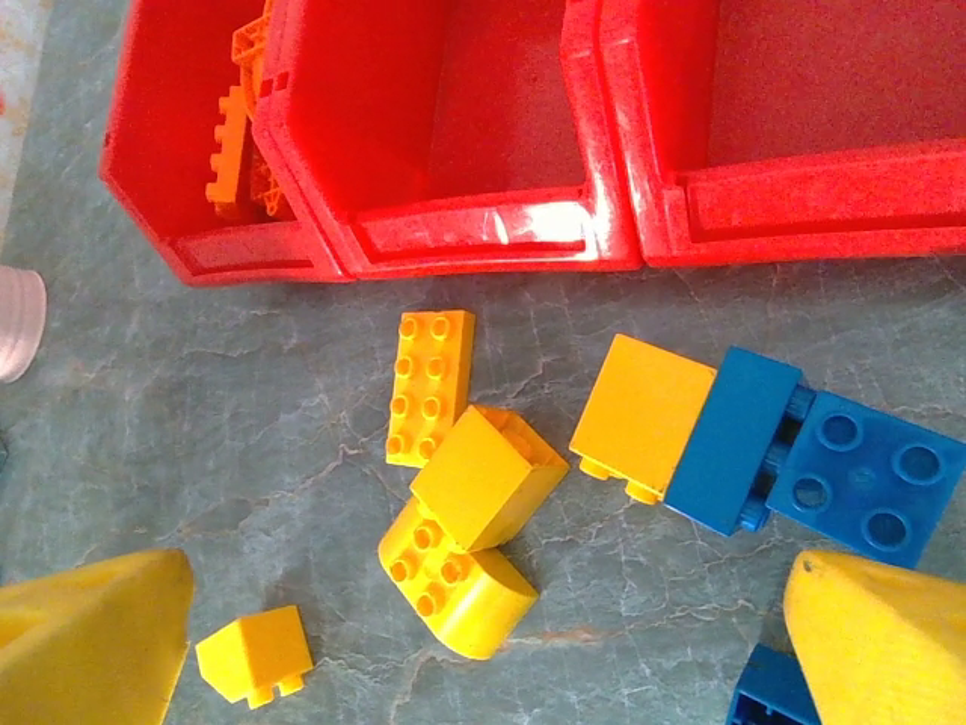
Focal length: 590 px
Q1. I want to add a text label beside the studded blue brick at [867, 476] on its side away from the gripper. Should it go to the right or left of the studded blue brick at [867, 476]?
A1. Right

Q2. Between saying the studded blue brick at [867, 476] is on the photo's right and saying it is on the photo's left, which is the mistake, the second or the first?
A2. The second

Q3. With focus locked on the studded blue brick at [867, 476], does the yellow brick at [491, 475] sit in front of the focus or behind the focus?
A3. Behind the focus

Q4. If the yellow lego at [649, 393] drifted to the left in the image, would it gain clearance from the yellow brick at [491, 475]?
A4. No

Q5. After rotating the image 360 degrees, does the yellow brick at [491, 475] appear to the left of the yellow lego at [649, 393]?
A5. Yes

